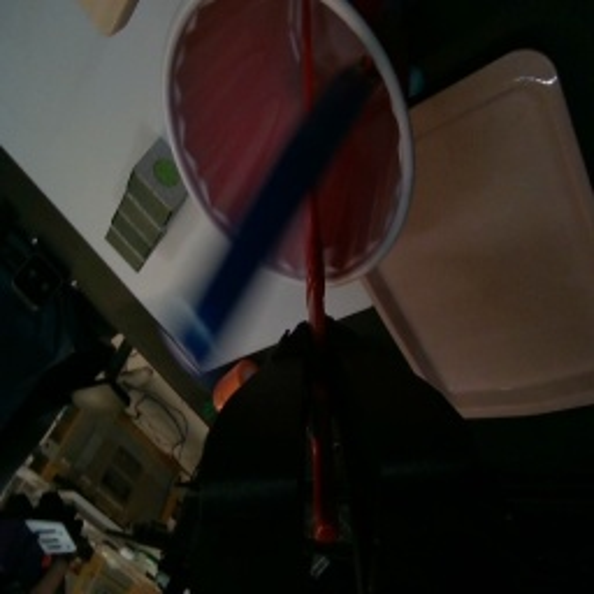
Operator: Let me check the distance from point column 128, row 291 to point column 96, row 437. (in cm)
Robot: 184.8
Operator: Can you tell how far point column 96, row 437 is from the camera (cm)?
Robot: 196.0
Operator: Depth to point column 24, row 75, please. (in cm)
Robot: 31.3
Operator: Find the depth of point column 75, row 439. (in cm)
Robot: 187.9
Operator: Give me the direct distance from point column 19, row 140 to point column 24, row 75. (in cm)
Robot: 7.4
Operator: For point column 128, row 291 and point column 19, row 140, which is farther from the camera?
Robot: point column 128, row 291
